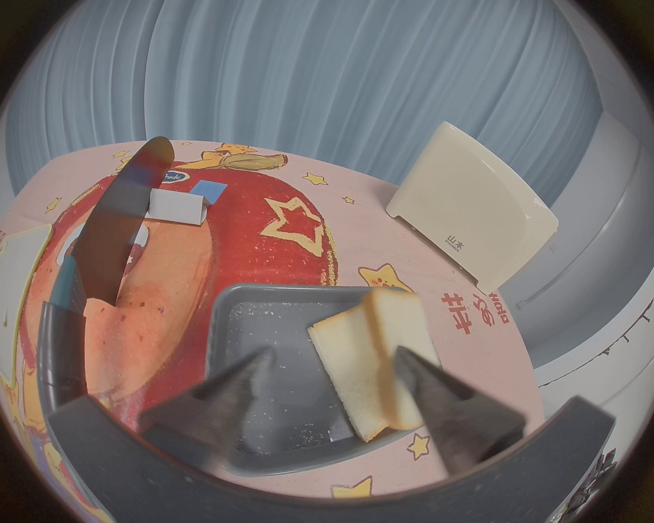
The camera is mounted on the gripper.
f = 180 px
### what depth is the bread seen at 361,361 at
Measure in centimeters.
Estimated at 9.8 cm.

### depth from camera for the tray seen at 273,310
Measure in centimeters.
Somewhere near 11.3 cm.

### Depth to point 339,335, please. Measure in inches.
It's 4.2 in away.

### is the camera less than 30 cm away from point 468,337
yes

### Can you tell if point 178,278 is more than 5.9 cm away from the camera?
yes

